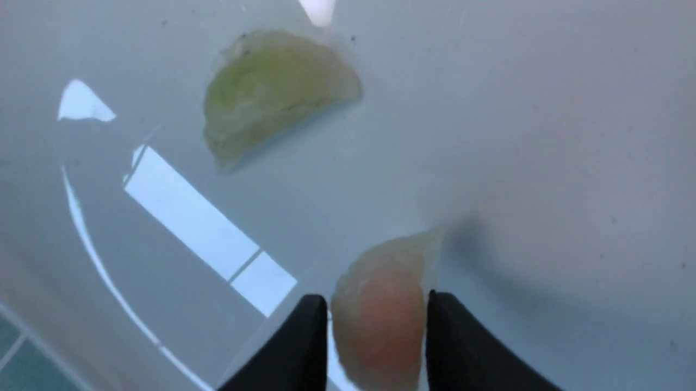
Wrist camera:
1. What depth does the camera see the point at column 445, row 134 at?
139 millimeters
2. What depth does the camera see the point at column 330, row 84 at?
141 millimeters
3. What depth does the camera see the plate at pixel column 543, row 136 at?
132 millimeters
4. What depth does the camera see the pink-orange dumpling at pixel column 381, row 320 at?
115 millimeters
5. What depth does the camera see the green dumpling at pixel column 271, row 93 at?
143 millimeters
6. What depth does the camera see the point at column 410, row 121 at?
140 millimeters
